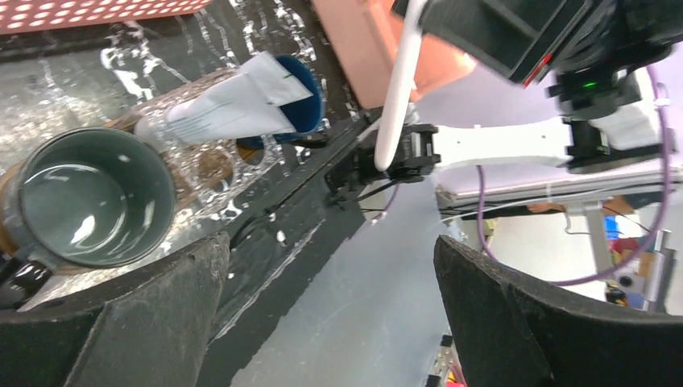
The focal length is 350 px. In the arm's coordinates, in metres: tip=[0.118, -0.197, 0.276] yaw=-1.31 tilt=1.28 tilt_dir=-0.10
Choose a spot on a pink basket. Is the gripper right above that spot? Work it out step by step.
Pink basket: pixel (26, 22)
Going straight down, the gripper lands at: (106, 258)
Error right in the image ≈ -0.087 m
Error up in the image ≈ 0.181 m
Image right, in the arm's axes = (cos(yaw), sin(yaw)) = (cos(-1.31), sin(-1.31)) = (0.258, -0.966)
Image up, in the arm's axes = (-sin(yaw), cos(yaw)) = (0.966, 0.258)
Move = error right × image right + error up × image up = -0.087 × (0.258, -0.966) + 0.181 × (0.966, 0.258) = (0.152, 0.131) m
New position = tip + move = (0.118, -0.197) + (0.152, 0.131) = (0.270, -0.066) m
Distance to move = √(0.152² + 0.131²) = 0.201 m
Lined up (within 0.02 m)? 0.201 ≥ 0.02, so no
